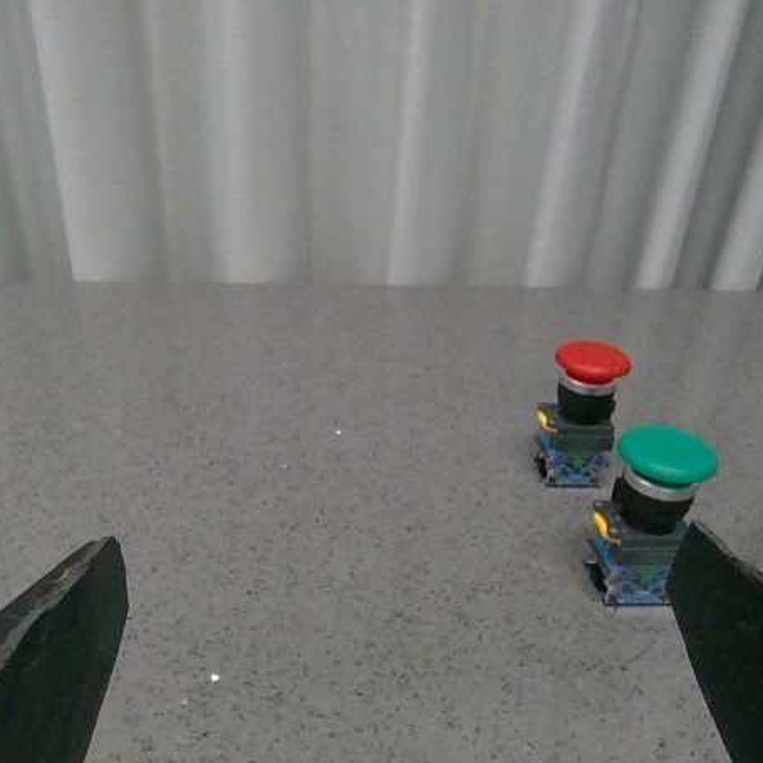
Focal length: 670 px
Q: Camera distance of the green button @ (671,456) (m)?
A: roughly 0.268 m
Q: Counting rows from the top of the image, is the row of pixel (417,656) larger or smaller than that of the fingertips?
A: larger
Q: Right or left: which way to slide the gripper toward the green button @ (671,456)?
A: right
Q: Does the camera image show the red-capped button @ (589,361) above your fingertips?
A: yes
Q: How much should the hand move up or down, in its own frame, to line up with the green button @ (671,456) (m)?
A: 0.080 m down
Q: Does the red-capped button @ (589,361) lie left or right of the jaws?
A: right
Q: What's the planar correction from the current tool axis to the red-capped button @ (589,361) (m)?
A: 0.127 m right and 0.080 m down
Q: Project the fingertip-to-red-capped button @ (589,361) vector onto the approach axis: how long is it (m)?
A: roughly 0.234 m
